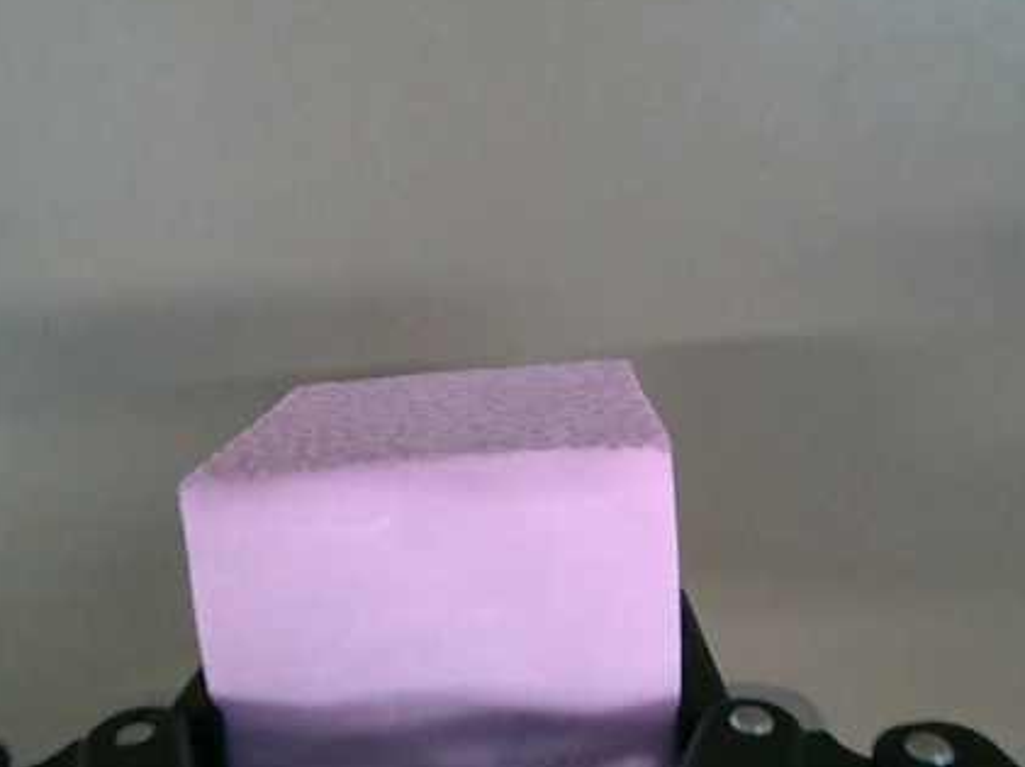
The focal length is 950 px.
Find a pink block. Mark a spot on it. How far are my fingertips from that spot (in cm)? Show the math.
Where the fingertips would meet: at (469, 624), depth ≈ 16.4 cm
Pink block: at (437, 556), depth ≈ 11.1 cm
Ahead = object depth − fingertip depth = 11.1 − 16.4 = -5.3 cm
Right of the fingertips ≈ 0.0 cm
Down from the fingertips ≈ -2.7 cm
Total distance = √(ahead² + right² + down²) = √((-5.3)² + 0.0² + (-2.7)²) = 5.9 cm
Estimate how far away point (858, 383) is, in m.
0.252
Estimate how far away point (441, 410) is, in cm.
14.6
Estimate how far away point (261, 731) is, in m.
0.115
